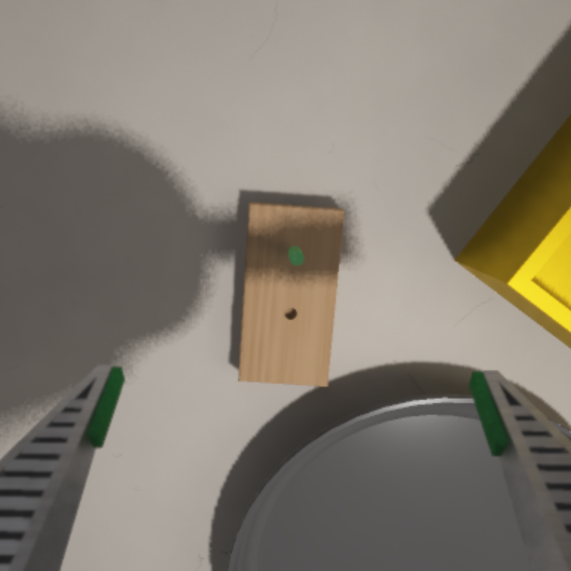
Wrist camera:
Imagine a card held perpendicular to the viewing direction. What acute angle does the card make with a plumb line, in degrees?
79

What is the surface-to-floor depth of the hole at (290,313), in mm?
4

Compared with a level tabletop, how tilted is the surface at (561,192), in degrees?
90

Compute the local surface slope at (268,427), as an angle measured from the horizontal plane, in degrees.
0

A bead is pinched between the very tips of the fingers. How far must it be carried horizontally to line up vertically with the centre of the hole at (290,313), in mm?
3

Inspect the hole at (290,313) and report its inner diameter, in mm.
5

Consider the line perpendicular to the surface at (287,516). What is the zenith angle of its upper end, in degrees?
0

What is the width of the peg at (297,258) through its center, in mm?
5

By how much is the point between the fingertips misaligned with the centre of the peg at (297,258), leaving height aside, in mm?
21

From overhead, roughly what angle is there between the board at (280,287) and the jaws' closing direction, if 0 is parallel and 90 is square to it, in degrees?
86

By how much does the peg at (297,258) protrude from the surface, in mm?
15

